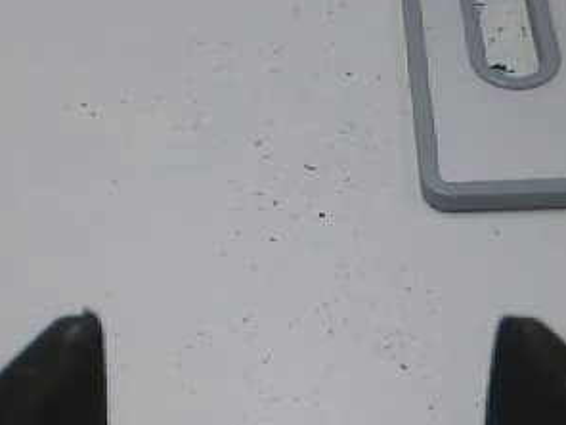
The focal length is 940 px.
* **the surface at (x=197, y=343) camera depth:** 14.4 inches
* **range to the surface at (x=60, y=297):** 15.1 inches
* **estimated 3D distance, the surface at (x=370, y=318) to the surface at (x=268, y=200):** 2.7 inches
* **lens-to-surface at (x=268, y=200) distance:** 15.8 inches
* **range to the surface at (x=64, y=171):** 16.4 inches
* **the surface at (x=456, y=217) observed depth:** 15.3 inches
